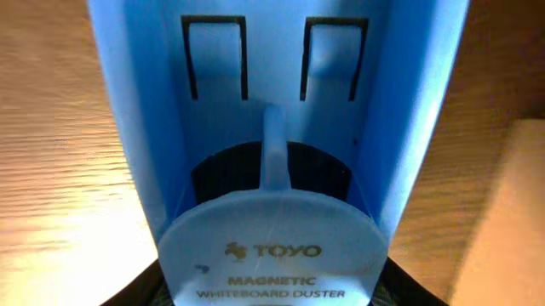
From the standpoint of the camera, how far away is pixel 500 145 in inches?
3.89

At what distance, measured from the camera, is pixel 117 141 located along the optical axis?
98 mm

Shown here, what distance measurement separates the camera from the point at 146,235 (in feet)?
0.384

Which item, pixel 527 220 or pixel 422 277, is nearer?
pixel 527 220

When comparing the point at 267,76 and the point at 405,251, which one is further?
the point at 405,251

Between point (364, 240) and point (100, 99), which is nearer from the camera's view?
point (364, 240)

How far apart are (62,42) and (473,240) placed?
17.0cm

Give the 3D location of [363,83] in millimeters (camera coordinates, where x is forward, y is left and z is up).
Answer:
(67, -22, 17)

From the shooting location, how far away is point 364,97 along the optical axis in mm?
68

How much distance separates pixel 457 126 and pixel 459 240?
0.056 metres

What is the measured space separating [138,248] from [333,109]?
10.4 cm

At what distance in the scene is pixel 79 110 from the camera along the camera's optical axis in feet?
0.302

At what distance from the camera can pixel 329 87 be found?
70 millimetres

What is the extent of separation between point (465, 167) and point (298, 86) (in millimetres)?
77

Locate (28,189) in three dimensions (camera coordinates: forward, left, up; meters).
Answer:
(0.106, 0.095, -0.014)

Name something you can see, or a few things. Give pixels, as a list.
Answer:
- blue duster [272, 171]

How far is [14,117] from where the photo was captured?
0.093 meters

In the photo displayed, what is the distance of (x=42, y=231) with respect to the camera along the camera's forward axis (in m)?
0.116
